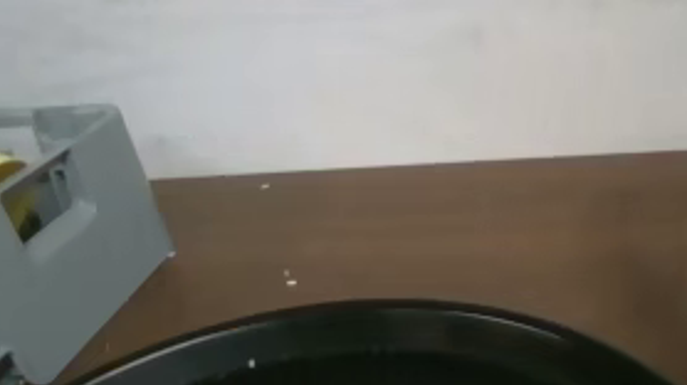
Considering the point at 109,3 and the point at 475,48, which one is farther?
the point at 109,3

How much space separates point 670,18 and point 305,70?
27.2cm

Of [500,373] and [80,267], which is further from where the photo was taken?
[80,267]

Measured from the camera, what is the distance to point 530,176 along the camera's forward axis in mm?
584

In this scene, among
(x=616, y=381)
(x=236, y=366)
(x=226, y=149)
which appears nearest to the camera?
(x=616, y=381)

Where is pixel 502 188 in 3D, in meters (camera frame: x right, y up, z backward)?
(0.116, 0.003, -0.574)

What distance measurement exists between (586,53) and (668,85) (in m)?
0.065

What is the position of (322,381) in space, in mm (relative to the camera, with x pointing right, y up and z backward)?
(-10, -95, -402)

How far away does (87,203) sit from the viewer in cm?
50.0

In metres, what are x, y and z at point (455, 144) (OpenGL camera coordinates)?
(0.089, 0.037, -0.628)

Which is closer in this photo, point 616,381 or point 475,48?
point 616,381

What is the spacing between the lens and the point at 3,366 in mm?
425

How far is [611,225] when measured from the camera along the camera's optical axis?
496 millimetres

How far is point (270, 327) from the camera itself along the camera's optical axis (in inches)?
17.09

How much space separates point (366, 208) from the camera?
1.911ft

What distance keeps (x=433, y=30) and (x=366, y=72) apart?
61mm

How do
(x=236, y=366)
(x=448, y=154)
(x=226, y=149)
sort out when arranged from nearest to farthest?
(x=236, y=366)
(x=448, y=154)
(x=226, y=149)

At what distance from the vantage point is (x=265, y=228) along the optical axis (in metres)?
0.582

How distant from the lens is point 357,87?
2.067ft

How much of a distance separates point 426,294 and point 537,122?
20.7cm

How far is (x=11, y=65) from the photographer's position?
2.289 feet

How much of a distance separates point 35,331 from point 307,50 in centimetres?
29.0

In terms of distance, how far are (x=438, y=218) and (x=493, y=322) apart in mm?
160
